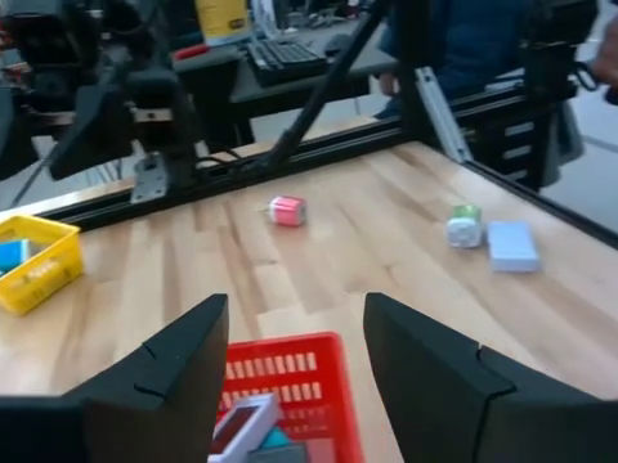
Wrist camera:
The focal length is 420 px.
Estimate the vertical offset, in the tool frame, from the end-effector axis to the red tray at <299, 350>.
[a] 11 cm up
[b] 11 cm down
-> [b]
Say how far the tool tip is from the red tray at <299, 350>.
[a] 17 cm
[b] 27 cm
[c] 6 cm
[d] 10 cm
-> [a]
